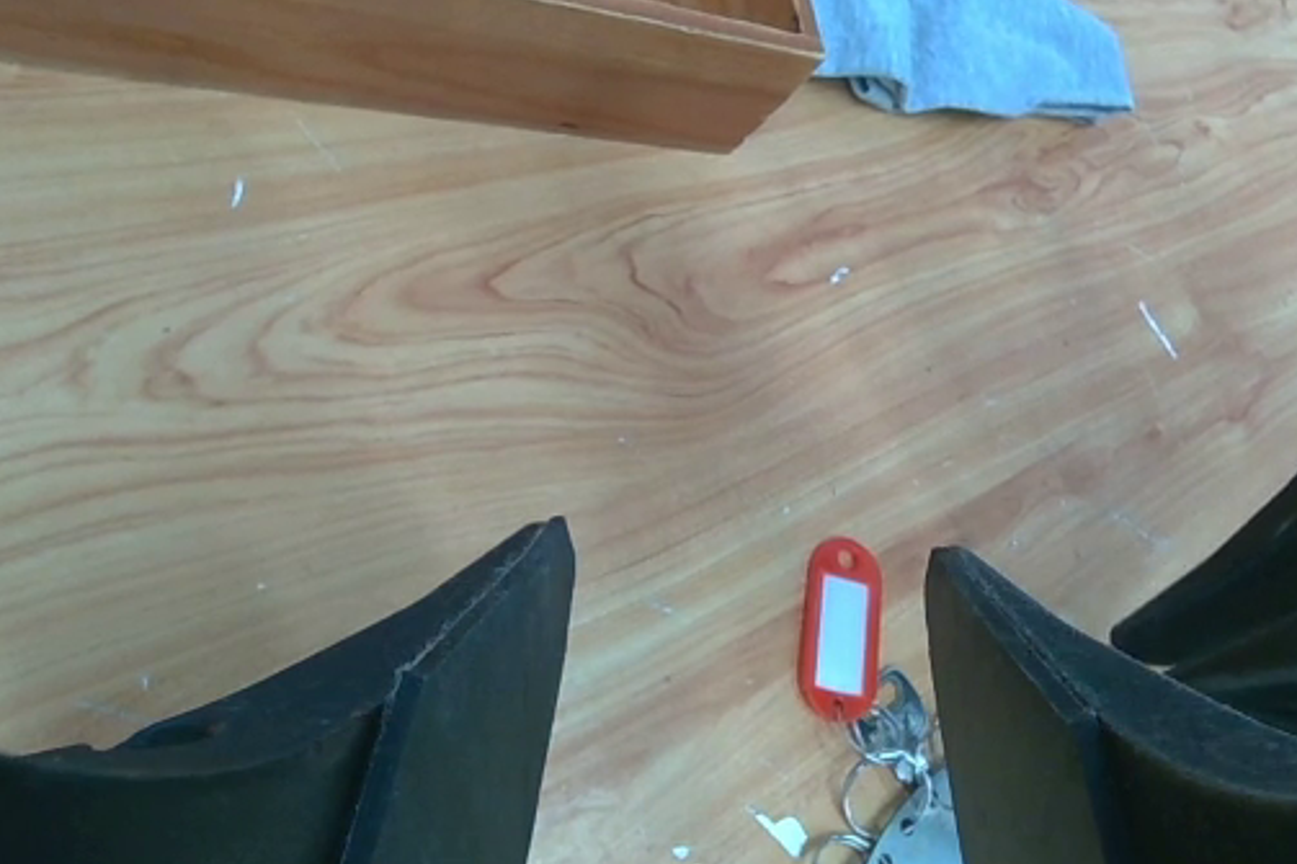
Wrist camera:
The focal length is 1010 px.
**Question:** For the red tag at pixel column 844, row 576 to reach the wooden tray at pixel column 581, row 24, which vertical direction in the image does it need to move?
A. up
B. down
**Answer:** A

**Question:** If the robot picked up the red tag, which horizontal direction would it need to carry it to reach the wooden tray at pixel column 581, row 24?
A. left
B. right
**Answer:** A

